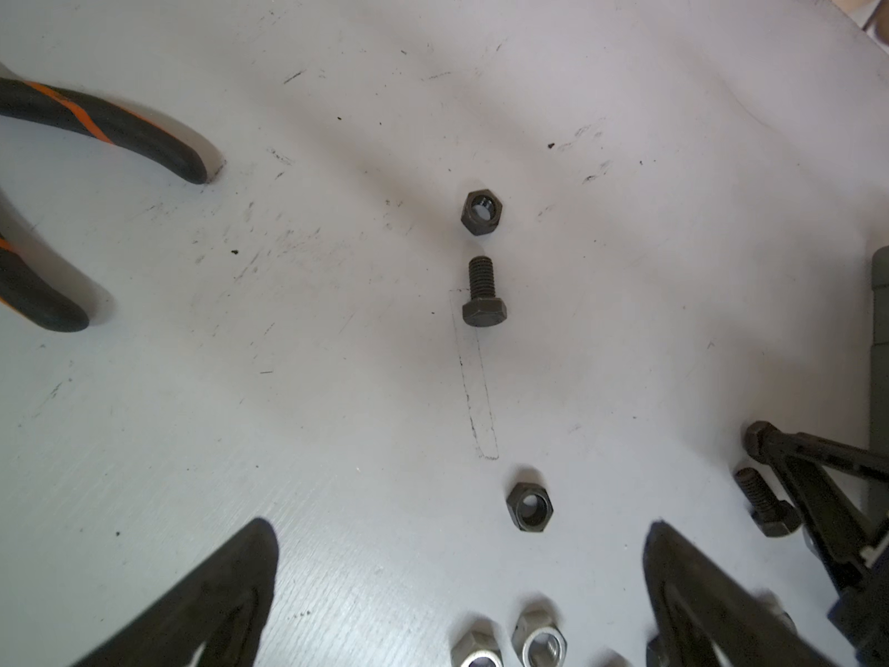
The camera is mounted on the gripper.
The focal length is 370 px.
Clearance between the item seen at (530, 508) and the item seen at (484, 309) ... 0.080 meters
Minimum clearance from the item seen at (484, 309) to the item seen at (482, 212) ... 0.016 meters
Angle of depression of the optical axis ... 78 degrees
